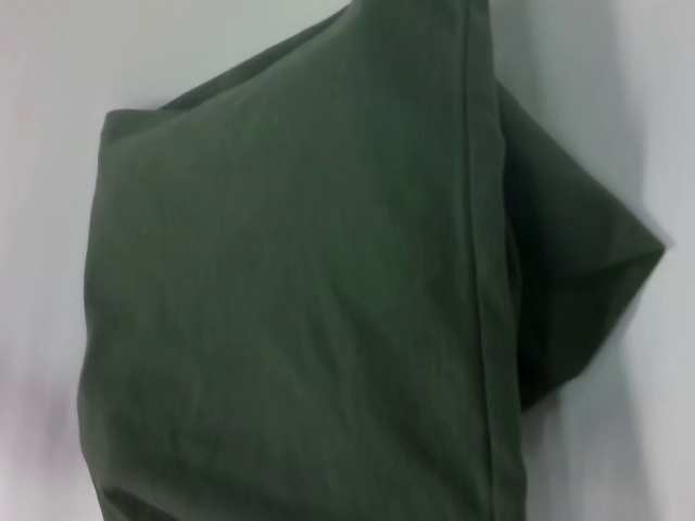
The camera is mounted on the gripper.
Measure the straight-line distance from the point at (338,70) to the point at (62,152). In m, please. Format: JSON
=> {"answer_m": 0.334}
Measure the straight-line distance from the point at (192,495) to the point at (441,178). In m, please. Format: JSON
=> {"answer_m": 0.181}
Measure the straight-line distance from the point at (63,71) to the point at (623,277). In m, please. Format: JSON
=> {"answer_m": 0.463}
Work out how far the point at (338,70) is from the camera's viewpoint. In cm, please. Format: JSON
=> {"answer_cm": 24.6}
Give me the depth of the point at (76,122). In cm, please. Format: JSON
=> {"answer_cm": 49.6}
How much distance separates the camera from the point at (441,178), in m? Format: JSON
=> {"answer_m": 0.217}
